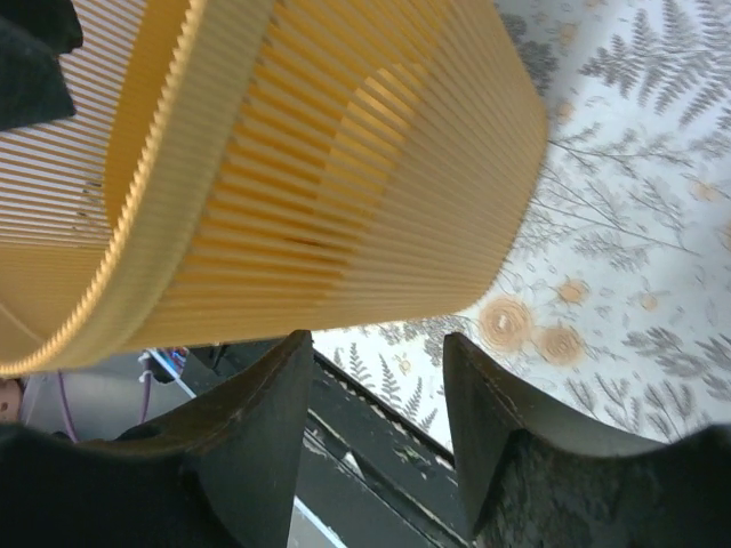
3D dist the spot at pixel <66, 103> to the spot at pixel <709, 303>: 0.34 m
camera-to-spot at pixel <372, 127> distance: 0.18 m
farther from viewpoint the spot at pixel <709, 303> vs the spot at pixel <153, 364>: The spot at pixel <153, 364>
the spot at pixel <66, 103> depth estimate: 0.10 m
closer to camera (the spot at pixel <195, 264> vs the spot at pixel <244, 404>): The spot at pixel <244, 404>
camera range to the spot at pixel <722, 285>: 0.29 m
